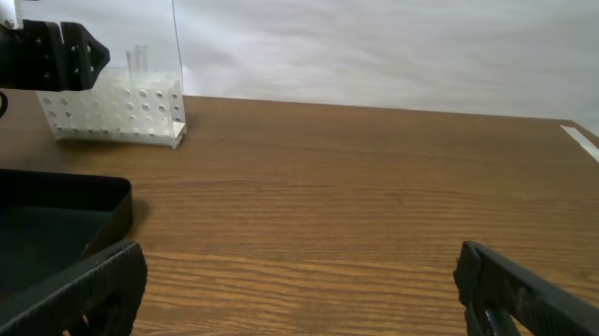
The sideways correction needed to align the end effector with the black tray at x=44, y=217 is 26.7 cm to the left.
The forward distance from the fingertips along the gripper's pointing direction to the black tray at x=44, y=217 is 18.6 cm.
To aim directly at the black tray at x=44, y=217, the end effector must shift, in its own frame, down.
